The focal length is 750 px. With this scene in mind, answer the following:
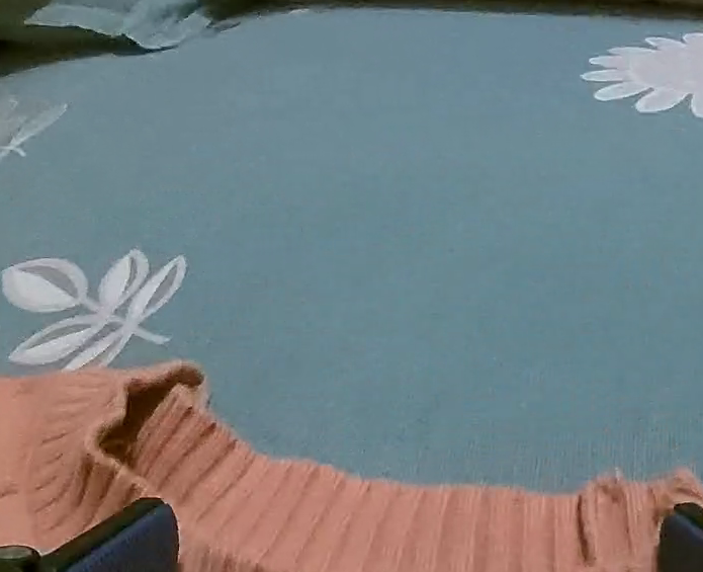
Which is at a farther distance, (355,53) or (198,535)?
(355,53)

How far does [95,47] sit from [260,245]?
19.62 inches

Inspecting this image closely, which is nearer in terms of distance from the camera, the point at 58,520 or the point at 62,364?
the point at 58,520

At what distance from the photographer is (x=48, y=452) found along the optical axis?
201 mm

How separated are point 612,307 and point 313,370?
0.292 ft

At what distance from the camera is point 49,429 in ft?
0.690

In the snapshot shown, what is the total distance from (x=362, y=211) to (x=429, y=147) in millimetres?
53

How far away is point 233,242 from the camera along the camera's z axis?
11.62 inches

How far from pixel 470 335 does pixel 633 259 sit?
0.191 ft

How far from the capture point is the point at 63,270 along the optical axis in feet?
1.044

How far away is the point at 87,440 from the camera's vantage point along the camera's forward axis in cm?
17.1

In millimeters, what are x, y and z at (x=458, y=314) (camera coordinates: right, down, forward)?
(32, 8, 223)

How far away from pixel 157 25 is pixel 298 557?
1.875 ft

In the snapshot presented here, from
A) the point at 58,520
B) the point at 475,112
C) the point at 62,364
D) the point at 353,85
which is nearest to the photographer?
the point at 58,520

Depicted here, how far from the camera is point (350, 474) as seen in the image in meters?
0.182

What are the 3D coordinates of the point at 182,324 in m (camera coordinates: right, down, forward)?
(-0.059, 0.013, 0.258)

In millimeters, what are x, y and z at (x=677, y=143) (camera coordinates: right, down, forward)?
(127, -58, 273)

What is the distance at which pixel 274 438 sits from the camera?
0.200 meters

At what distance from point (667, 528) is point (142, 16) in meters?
0.634

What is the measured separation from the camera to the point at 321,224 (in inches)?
11.32

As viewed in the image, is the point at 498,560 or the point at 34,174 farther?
the point at 34,174

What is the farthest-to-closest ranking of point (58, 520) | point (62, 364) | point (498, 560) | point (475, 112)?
point (475, 112), point (62, 364), point (58, 520), point (498, 560)

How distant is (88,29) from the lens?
64.7 centimetres
